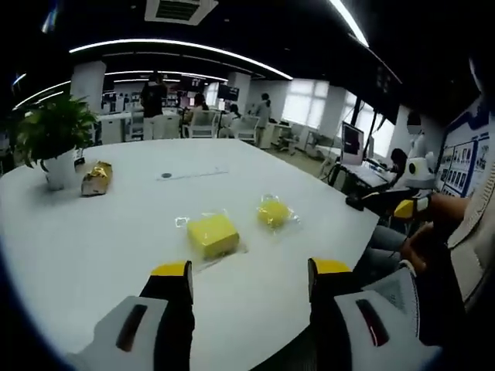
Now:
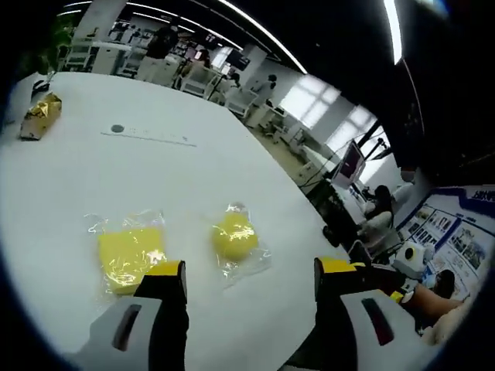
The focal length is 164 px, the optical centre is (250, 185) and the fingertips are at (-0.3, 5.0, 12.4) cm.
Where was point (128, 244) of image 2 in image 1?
[209, 225]
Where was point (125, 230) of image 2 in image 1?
[203, 218]
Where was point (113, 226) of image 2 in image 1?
[194, 219]
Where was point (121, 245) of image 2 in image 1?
[204, 226]
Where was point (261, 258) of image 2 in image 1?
[295, 223]
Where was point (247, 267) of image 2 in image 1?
[286, 230]
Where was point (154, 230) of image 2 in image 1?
[222, 215]
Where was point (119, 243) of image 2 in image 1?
[202, 226]
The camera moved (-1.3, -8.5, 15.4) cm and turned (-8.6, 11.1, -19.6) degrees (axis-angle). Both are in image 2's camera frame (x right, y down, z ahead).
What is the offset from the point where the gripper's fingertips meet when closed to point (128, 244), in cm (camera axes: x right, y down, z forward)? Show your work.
Match in image 1: (209, 225)
Lens distortion: too large to triangulate
Depth by eye ~ 14.5 cm
Right of the camera ~ -14.4 cm
Down from the camera ~ 7.0 cm
Offset = (right, down, depth) - fingertips = (-14.4, 7.0, 14.5) - (-0.3, 5.0, 12.4) = (-14.1, 2.0, 2.1) cm
If I closed now, would that point be between the fingertips? no
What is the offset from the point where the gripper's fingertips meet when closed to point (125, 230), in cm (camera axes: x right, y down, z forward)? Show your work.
Match in image 1: (203, 218)
Lens distortion: too large to triangulate
Depth by eye ~ 15.5 cm
Right of the camera ~ -15.6 cm
Down from the camera ~ 5.7 cm
Offset = (right, down, depth) - fingertips = (-15.6, 5.7, 15.5) - (-0.3, 5.0, 12.4) = (-15.3, 0.7, 3.1) cm
If I closed now, would that point be between the fingertips? no
